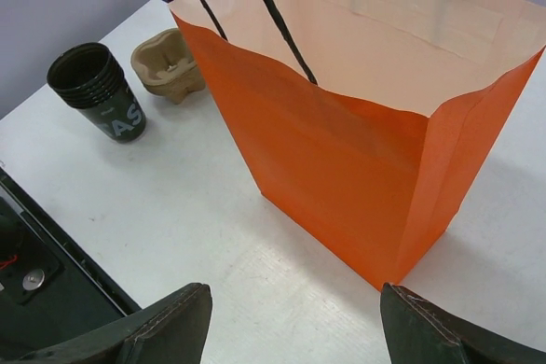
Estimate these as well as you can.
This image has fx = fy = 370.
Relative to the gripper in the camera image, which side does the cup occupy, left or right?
left
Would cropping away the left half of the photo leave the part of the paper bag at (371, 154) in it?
yes
